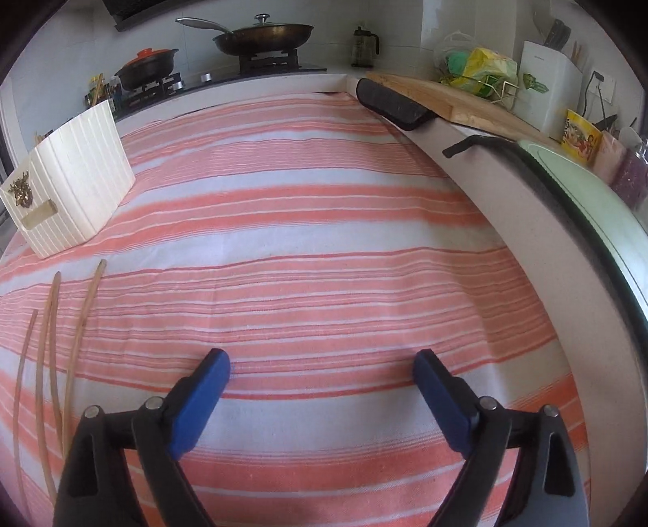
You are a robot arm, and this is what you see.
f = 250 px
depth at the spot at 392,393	3.9 inches
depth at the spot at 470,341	4.4 inches
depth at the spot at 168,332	4.6 inches
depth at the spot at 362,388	3.9 inches
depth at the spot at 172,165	9.7 inches
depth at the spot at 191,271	5.7 inches
